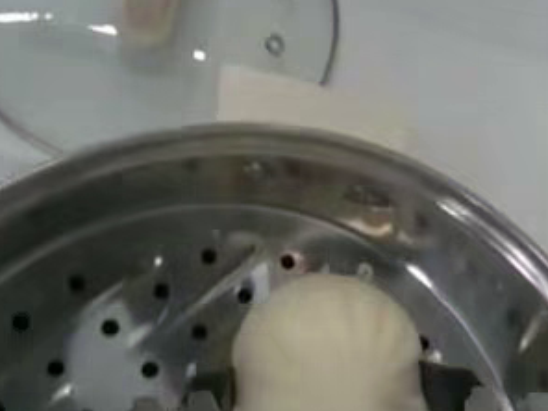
### In this picture, how far from the camera is the perforated tray at <39, 371>? Round it.
23 cm

### Any steamed baozi in view?
Yes

